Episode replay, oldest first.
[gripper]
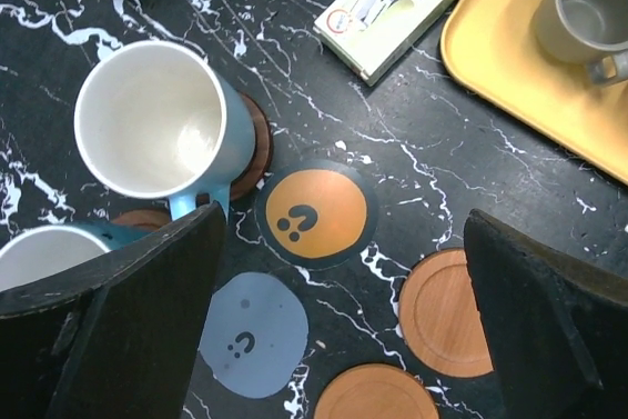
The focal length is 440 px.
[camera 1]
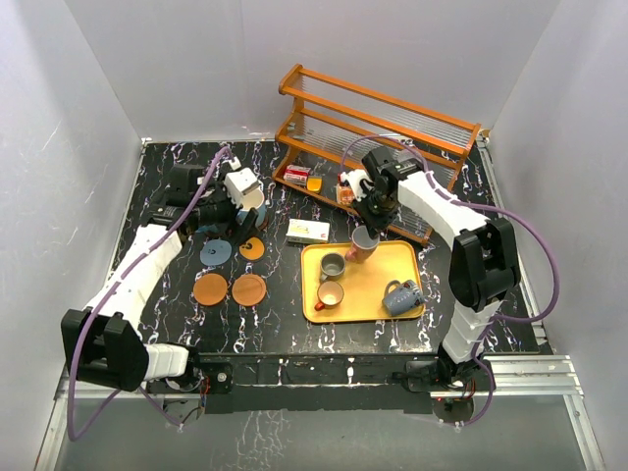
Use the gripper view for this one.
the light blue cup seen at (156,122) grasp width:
10.2 cm.
